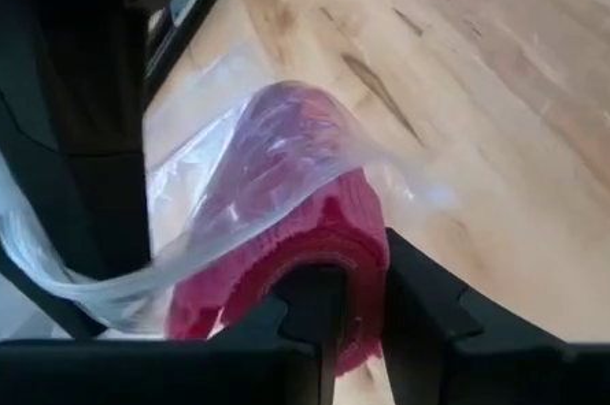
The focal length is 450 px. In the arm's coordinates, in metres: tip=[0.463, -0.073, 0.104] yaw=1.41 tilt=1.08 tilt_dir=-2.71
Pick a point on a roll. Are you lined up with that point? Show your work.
Roll: pixel (305, 244)
Spot straight below the gripper: (361, 249)
Gap right in the image: about 0.006 m (as if seen from straight overhead; perspective puts the point's pixel left of the landing spot)
Gap up in the image: about -0.005 m
Image right, in the arm's axes = (cos(yaw), sin(yaw)) = (cos(1.41), sin(1.41)) = (0.160, 0.987)
Image up, in the arm's axes = (-sin(yaw), cos(yaw)) = (-0.987, 0.160)
Move = gap right * image right + gap up * image up = 0.006 * (0.160, 0.987) + (-0.005) * (-0.987, 0.160) = (0.006, 0.005) m
New position = tip + move = (0.463, -0.073) + (0.006, 0.005) = (0.469, -0.068) m
Length of the move = sqrt(0.006^2 + 0.005^2) = 0.008 m
Lined up (within 0.02 m)? 0.008 < 0.02, so yes
